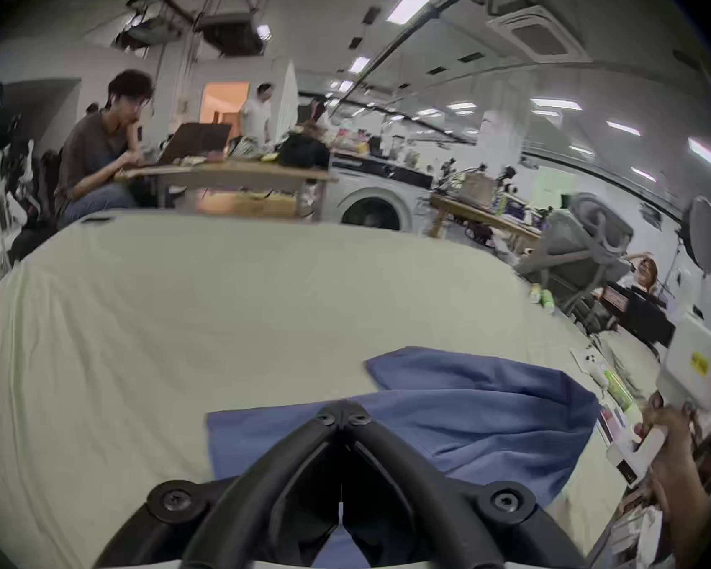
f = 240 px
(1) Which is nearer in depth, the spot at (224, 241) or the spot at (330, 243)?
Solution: In the depth comparison of the spot at (224, 241) and the spot at (330, 243), the closer one is the spot at (224, 241).
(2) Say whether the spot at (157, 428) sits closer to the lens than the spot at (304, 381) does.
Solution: Yes.
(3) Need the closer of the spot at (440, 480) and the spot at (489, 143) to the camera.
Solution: In this photo, of the spot at (440, 480) and the spot at (489, 143), the one closer to the camera is the spot at (440, 480).
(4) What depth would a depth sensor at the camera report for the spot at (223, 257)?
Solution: From the viewpoint of this photo, the spot at (223, 257) is 48.8cm away.
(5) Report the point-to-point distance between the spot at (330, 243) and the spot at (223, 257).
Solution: In the real scene, the spot at (330, 243) and the spot at (223, 257) are separated by 31.6cm, point to point.
